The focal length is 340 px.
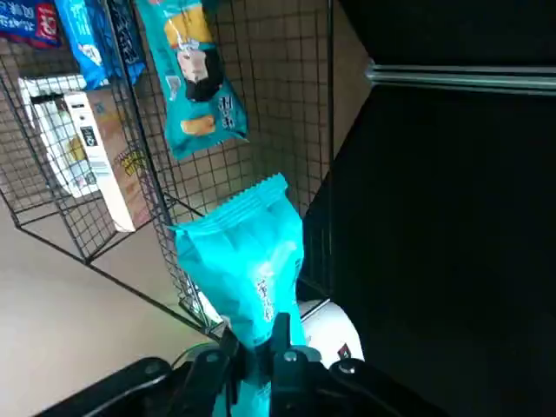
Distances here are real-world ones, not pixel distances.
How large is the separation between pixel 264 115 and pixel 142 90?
35.5 centimetres

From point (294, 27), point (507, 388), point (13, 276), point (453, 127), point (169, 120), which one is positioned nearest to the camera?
point (169, 120)

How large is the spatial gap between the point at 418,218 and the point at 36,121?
71.2 centimetres

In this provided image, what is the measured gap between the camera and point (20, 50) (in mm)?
426

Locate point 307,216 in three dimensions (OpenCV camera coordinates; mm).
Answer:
(76, 18, 916)

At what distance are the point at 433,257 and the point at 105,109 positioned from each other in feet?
2.126

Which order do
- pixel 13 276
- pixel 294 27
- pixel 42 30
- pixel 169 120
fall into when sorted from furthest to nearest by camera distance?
1. pixel 294 27
2. pixel 13 276
3. pixel 42 30
4. pixel 169 120

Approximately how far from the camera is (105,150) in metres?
0.343

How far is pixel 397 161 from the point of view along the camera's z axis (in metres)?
0.813

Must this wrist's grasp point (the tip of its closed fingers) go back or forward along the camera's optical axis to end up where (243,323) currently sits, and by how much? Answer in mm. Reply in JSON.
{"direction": "back", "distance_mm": 35}

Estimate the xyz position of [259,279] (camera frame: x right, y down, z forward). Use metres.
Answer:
(-0.007, 0.025, 0.122)

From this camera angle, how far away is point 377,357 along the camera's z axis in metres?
0.712

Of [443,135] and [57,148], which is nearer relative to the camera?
[57,148]

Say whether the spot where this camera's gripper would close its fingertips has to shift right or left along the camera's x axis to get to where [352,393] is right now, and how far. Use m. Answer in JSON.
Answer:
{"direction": "right", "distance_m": 0.029}

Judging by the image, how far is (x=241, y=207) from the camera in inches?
4.99

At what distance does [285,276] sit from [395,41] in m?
0.828

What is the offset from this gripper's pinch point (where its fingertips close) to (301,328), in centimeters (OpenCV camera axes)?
(2.0, 0.5, 1.4)

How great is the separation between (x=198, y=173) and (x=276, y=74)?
0.876 ft

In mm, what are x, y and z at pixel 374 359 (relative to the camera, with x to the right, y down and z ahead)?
(204, 319, 715)

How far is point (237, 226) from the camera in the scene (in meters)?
0.122

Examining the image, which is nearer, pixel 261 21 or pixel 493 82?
pixel 261 21

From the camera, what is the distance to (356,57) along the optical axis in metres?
0.853

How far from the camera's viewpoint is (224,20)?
593mm

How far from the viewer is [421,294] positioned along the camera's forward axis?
694mm

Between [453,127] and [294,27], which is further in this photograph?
[453,127]

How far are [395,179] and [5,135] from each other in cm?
73.5

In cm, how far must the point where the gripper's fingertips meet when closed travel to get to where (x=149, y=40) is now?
17.7
